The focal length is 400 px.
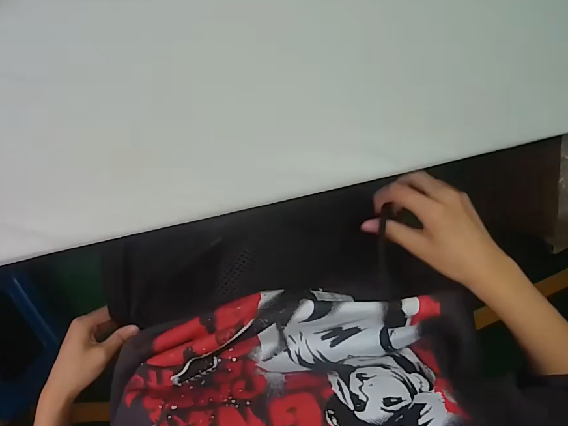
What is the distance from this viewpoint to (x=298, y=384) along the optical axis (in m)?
0.261

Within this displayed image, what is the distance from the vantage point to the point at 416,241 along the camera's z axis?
0.318 meters

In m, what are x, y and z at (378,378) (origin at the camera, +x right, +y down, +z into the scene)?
(0.068, 0.116, 0.258)

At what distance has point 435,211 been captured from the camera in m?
0.303

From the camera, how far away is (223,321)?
1.079ft

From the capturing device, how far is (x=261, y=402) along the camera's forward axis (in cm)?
24.8

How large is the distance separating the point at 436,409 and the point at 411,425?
22mm

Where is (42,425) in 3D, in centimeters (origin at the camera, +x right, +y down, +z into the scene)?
(-23.4, 21.6, 30.2)

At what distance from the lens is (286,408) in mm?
240

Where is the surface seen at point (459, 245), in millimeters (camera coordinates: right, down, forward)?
(141, 27, 298)

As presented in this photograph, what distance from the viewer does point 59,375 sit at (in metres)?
0.326

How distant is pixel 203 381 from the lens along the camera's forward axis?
0.302m

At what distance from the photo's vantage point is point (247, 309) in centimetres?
32.3
